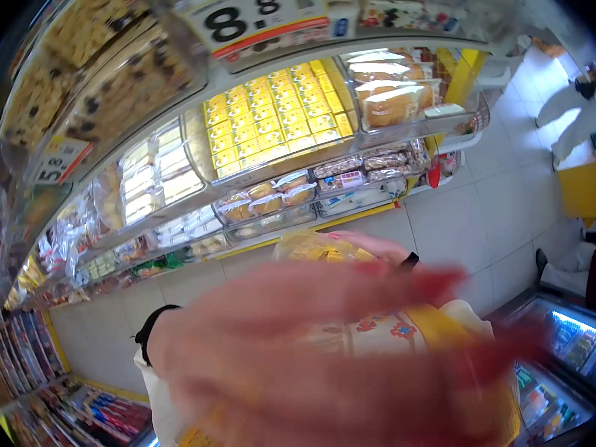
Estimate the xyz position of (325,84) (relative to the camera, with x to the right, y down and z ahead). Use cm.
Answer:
(4.5, -22.9, 32.3)

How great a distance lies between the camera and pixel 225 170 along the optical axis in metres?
0.351

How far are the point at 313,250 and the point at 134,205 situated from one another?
1.159 ft

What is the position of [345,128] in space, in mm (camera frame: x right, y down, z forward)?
(72, -144, 321)

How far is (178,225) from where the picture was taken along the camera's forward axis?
1.914ft

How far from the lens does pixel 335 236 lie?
0.423 meters

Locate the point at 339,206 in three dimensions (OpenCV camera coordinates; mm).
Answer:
(147, -60, 797)

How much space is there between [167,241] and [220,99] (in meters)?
0.429

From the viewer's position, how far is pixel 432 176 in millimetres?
685

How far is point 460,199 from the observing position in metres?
1.214

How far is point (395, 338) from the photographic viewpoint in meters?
0.215

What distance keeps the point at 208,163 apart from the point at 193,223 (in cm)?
27.8

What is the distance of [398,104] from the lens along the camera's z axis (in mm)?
256

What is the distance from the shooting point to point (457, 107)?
29.9cm

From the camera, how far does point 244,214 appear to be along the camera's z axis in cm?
54.9
